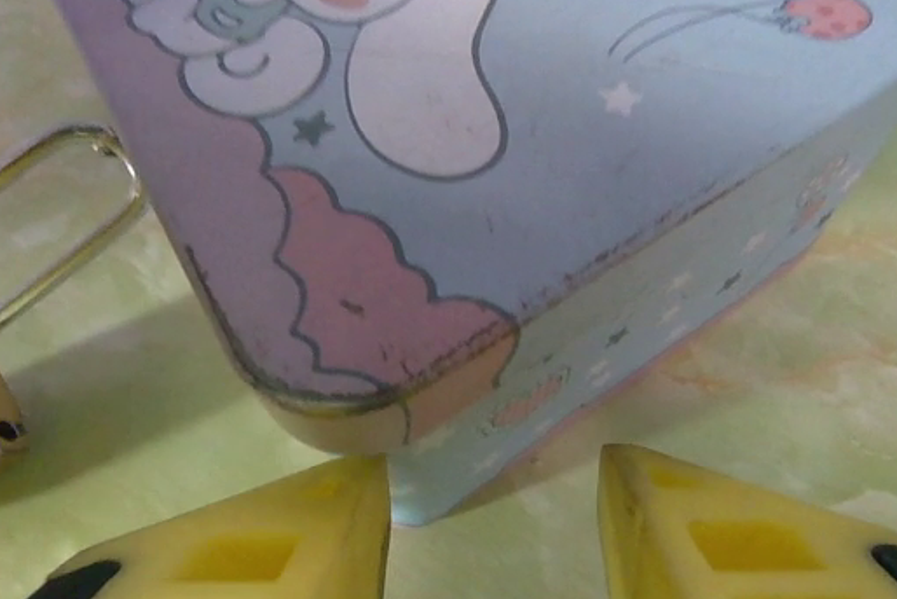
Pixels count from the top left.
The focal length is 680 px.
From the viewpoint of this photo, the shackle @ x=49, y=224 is 17cm away.
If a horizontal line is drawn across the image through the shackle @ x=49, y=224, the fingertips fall below it.
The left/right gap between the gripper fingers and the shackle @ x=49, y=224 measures 11cm left.
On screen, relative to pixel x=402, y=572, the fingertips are higher.
